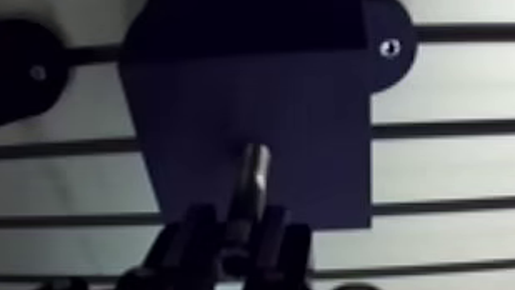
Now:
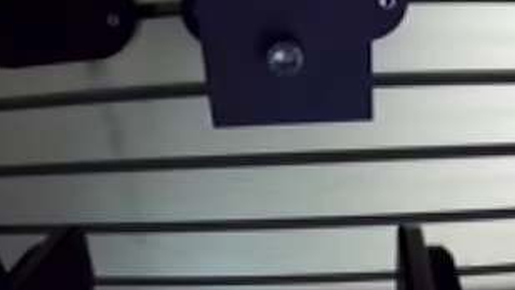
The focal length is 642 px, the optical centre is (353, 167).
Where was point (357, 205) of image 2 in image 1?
[349, 259]
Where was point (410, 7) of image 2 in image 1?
[420, 48]
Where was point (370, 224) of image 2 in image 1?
[358, 277]
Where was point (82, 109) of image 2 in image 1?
[20, 163]
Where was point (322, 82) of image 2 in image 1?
[301, 186]
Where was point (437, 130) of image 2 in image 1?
[446, 184]
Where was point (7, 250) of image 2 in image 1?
out of view
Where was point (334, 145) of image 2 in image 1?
hidden
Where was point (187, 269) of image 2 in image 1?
out of view
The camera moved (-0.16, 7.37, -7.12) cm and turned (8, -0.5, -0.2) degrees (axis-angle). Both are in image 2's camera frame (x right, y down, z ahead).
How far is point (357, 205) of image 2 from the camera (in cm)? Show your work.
Same point in image 1: (349, 259)
Lens distortion: small
Without the rotation = (349, 259) rotated by (-8, 0.5, 0.2) degrees = (354, 353)
Parallax in y = 353 - 205 = 148 px
Pixels from centre = 353 - 167 = 186 px
Depth = (focal length * move down - pixels from centre * move ahead) / parallax = (642 * 7.37 - 186 * (-7.12)) / 148 = (4731.54 - (-1324.32)) / 148 = 6055.86 / 148 = 40.9 cm
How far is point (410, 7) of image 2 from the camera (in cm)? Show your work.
Same point in image 1: (420, 48)
Lens distortion: small
Without the rotation = (420, 48) rotated by (-8, 0.5, 0.2) degrees = (425, 139)
Parallax in y = 139 - 7 = 132 px
Pixels from centre = 139 - 167 = -28 px
Depth = (focal length * move down - pixels from centre * move ahead) / parallax = (642 * 7.37 - (-28) * (-7.12)) / 132 = (4731.54 - 199.36) / 132 = 4532.18 / 132 = 34.3 cm
